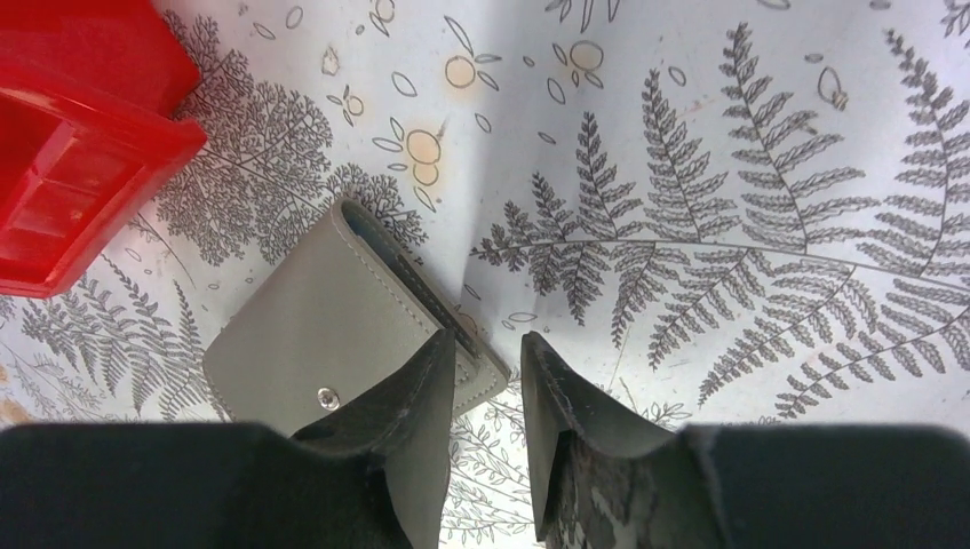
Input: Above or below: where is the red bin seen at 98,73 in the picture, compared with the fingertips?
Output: above
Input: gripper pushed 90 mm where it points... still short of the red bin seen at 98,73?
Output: nope
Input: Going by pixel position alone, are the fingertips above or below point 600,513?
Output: above
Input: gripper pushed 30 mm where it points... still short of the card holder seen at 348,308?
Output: nope
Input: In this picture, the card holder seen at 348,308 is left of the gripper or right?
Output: left
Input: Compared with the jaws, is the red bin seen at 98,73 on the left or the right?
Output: left
